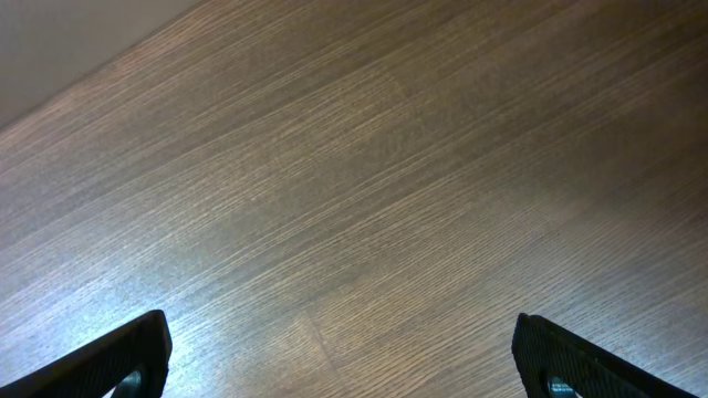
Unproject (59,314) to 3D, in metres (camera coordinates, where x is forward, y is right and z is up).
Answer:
(0.311, -0.255, -0.102)

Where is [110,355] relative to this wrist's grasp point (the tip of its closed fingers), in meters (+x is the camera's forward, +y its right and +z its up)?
(-0.024, -0.048, 0.004)

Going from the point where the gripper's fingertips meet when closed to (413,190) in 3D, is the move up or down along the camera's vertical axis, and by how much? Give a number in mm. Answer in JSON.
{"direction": "up", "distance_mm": 41}

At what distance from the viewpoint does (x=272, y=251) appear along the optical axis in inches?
12.10

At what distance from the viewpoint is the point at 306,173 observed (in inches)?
12.29

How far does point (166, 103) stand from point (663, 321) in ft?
1.51

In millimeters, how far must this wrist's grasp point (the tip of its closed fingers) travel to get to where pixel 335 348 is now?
222

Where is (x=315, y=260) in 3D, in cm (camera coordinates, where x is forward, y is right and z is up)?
(30.5, -3.0, -5.3)

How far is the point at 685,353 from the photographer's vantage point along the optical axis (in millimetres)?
284

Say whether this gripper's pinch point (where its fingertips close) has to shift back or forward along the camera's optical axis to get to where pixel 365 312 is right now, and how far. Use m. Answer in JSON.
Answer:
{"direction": "forward", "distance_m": 0.204}

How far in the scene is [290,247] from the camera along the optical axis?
307mm

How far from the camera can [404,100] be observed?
1.031 feet

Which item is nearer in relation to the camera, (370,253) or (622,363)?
(622,363)

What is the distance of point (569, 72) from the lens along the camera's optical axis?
1.017 ft

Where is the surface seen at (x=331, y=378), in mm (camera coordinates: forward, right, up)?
(295, -16, -150)

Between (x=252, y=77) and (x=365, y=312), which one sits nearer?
(x=365, y=312)

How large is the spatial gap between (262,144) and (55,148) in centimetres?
19.2

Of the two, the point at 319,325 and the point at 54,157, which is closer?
the point at 319,325

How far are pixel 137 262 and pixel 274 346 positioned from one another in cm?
14.1

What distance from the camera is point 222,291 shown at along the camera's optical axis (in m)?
0.31

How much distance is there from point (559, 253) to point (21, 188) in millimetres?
475

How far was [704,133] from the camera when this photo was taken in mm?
300

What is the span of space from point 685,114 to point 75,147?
0.54 metres

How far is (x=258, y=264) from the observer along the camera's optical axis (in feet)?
1.01

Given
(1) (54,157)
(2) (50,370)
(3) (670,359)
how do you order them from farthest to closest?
(1) (54,157)
(3) (670,359)
(2) (50,370)

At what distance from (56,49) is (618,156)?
50.9 centimetres

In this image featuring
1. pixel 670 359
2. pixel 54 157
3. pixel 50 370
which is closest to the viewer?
pixel 50 370
